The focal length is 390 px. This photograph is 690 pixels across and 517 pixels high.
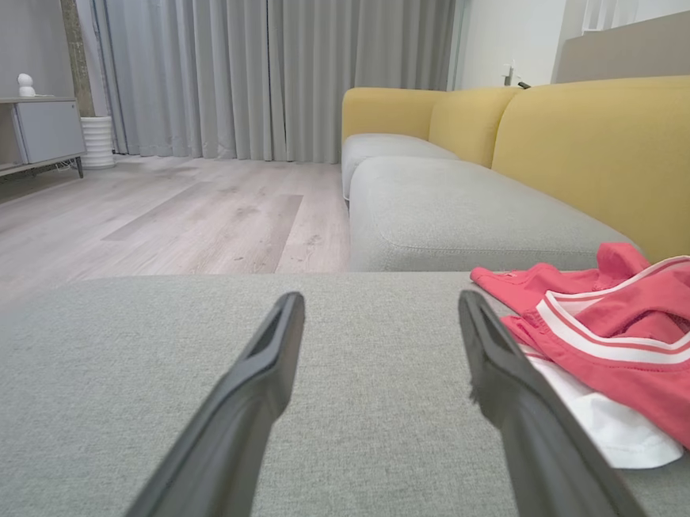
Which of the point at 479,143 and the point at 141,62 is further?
the point at 141,62

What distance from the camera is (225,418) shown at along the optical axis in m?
0.068

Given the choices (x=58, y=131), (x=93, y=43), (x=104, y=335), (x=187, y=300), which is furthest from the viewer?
(x=93, y=43)

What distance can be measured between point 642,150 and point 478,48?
7.596ft

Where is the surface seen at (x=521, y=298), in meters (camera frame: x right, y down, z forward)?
(0.179, 0.041, 0.378)

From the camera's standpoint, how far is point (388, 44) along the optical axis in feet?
11.172

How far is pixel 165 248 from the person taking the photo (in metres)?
1.538

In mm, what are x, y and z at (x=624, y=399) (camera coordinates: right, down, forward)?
(170, 86, 216)

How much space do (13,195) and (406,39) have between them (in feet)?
10.040

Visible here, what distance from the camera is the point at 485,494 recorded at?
192mm

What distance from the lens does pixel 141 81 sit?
136.62 inches

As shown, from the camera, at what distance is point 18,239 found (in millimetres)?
1601

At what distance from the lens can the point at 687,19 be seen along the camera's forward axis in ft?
3.318

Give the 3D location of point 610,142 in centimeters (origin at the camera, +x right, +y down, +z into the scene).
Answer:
(65.4, -28.8, 90.3)

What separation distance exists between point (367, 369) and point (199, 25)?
12.620ft

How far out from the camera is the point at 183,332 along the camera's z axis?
0.333 m

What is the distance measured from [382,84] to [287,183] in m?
1.489

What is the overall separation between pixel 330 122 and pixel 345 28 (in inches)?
30.62

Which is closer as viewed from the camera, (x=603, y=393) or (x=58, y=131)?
(x=603, y=393)

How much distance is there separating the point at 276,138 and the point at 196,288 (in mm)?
3463

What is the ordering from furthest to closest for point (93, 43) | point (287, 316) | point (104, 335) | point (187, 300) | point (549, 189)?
point (93, 43), point (549, 189), point (187, 300), point (104, 335), point (287, 316)

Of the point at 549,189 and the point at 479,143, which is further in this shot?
the point at 479,143

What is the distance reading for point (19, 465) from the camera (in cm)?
21.0
